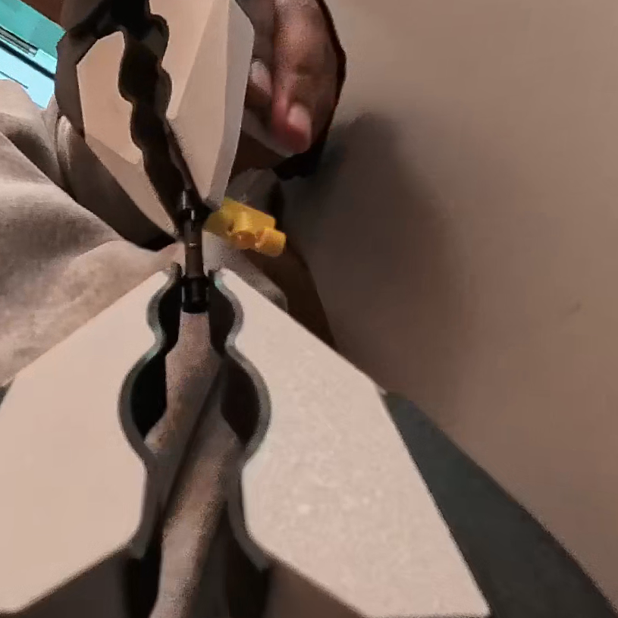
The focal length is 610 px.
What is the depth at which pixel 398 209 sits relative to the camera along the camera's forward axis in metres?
0.240

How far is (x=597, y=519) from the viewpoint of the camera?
0.459 feet

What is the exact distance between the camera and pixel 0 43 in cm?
458.5

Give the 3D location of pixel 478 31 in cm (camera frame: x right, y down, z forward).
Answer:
(6.0, -10.4, 25.1)

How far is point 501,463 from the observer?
0.531ft

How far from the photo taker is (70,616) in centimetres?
6.2

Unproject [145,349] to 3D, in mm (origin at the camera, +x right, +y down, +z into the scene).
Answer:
(-28, 7, 99)

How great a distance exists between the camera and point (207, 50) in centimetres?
16.8

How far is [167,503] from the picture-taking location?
18.7cm

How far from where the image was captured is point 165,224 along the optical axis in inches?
6.39

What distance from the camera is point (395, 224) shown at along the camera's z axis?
0.237m
